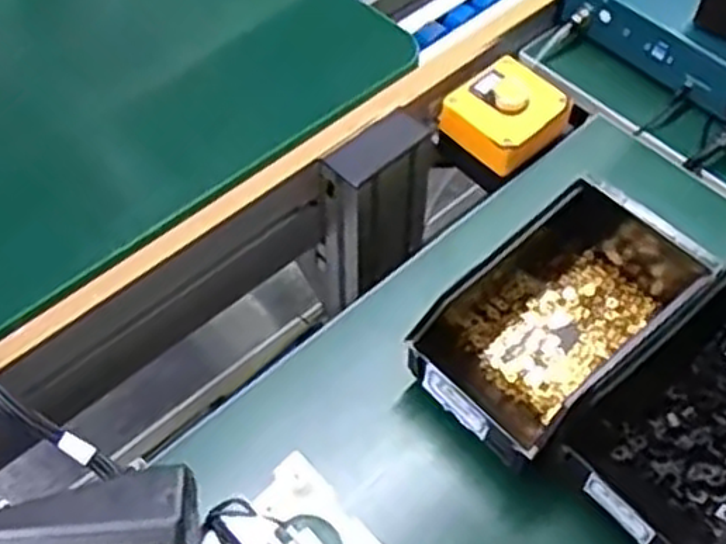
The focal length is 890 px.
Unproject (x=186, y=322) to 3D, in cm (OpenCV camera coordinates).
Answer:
(-13.6, 3.8, 68.0)

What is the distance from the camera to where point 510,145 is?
67.6 centimetres

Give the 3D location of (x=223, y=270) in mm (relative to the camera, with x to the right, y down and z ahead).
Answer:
(-106, -2, 666)

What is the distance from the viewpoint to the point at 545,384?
59.9 cm

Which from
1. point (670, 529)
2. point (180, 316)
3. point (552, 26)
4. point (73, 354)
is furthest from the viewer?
point (552, 26)

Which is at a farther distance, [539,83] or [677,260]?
[539,83]

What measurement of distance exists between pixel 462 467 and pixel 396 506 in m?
0.05

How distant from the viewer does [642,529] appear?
1.702 feet

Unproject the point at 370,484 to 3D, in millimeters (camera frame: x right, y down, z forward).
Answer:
(4, 136, 592)

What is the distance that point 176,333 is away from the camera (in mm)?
680

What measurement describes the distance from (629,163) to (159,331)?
0.38 metres

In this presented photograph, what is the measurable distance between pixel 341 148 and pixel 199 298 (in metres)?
0.16

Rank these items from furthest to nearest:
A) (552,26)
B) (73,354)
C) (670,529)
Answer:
(552,26) > (73,354) > (670,529)

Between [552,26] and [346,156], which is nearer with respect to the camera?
[346,156]

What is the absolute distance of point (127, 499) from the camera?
306 mm

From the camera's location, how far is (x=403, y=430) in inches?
23.38

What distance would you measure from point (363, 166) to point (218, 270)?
0.473 feet

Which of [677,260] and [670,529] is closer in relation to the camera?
[670,529]

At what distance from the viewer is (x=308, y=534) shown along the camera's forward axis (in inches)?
15.47

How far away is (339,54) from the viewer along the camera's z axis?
32.72 inches

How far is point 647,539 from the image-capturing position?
51.7cm

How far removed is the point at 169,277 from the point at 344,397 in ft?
0.49

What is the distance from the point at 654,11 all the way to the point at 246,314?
0.53 metres
